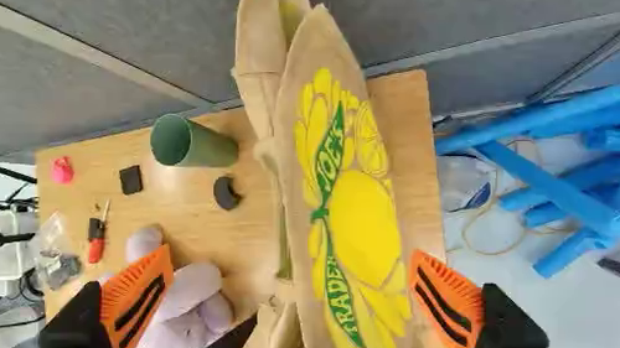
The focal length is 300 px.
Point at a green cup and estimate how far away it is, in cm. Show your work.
Position in the image: (212, 146)
Edge pixels: (150, 138), (235, 143)
Size in pixels = sqrt((235 - 150)^2 + (143 - 138)^2) = 85 px
Actual size: about 16.8 cm
Distance from the camera = focal length * actual size / size in pixels = 300 * 16.8 / 85 = 59.3 cm
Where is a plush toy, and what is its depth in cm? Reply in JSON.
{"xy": [194, 315], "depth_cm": 56.5}
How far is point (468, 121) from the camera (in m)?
1.09
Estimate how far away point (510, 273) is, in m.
1.09
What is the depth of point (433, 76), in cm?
68.2
